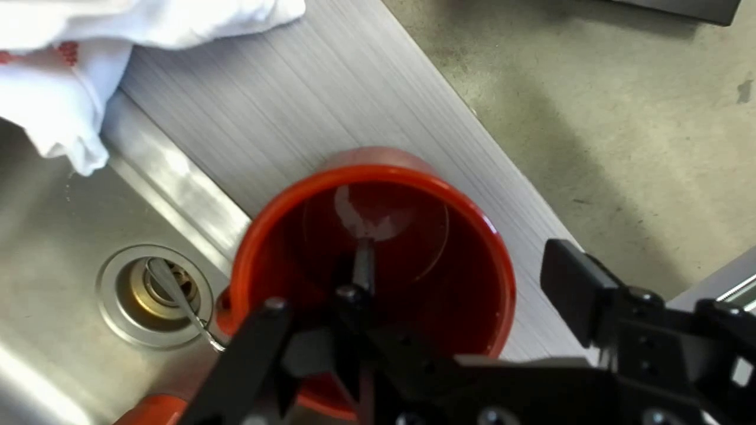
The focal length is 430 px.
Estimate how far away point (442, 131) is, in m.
0.196
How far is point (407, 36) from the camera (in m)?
0.186
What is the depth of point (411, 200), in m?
0.201
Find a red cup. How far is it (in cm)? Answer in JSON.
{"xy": [376, 196], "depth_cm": 20.1}
